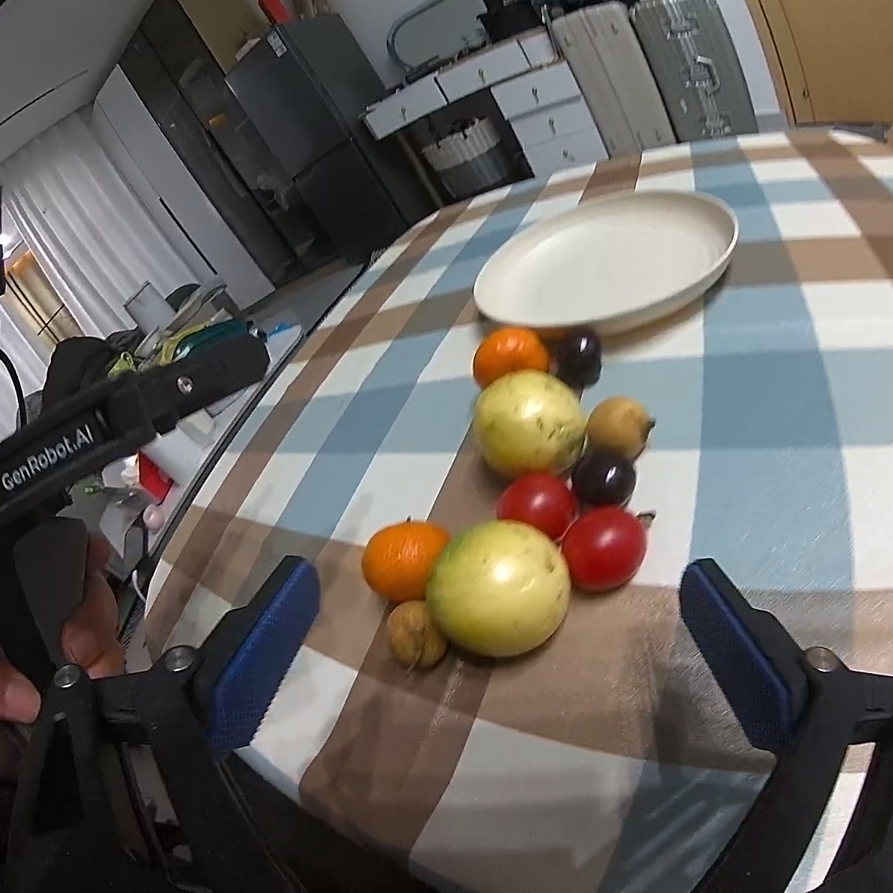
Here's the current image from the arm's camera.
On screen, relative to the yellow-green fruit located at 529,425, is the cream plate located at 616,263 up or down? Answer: Up
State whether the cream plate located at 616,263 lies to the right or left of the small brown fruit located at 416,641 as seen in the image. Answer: Right
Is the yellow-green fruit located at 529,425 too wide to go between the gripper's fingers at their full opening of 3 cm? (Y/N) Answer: Y
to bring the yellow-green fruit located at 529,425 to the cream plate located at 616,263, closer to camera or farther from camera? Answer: Farther
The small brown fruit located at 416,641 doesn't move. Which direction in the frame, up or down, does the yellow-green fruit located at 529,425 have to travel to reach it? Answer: Down
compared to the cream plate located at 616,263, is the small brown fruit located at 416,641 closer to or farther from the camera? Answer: Closer
